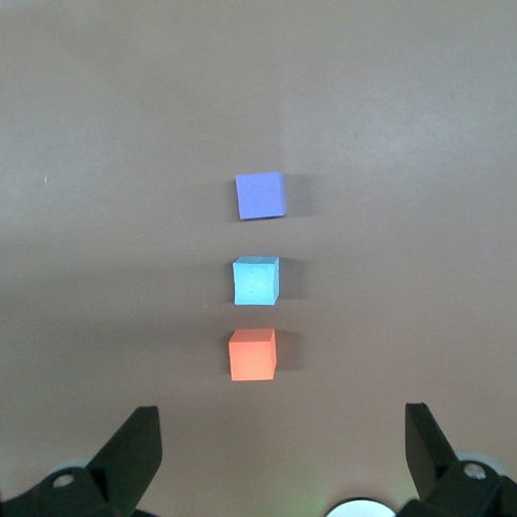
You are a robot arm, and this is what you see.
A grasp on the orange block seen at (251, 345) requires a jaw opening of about sixty-seven millimetres.
